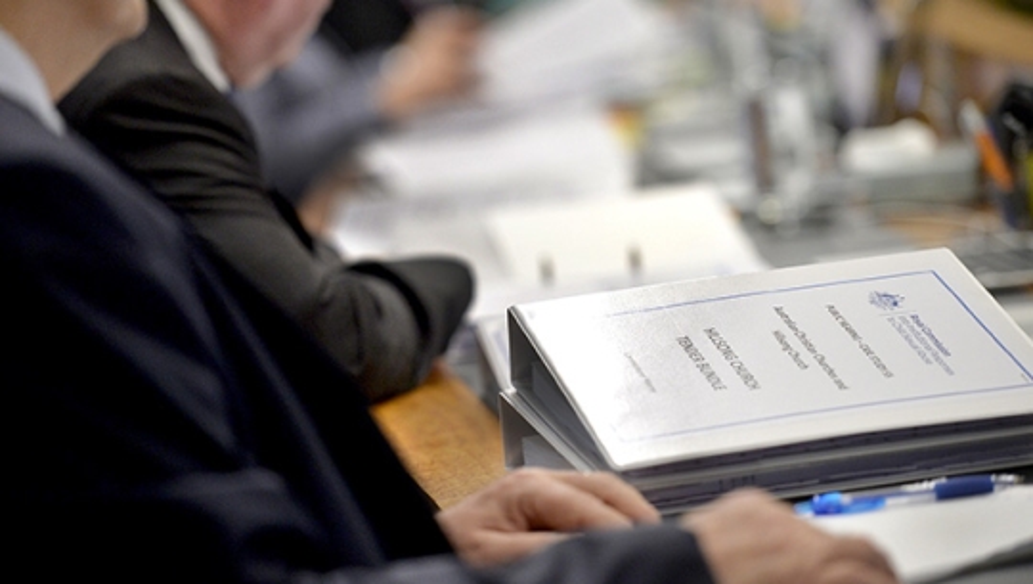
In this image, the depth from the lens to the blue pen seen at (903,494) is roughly 1.32 metres.
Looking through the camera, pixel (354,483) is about 1.20 metres away.
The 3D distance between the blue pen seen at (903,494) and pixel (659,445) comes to 0.15 metres.
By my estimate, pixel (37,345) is 1.05 metres from the camera.
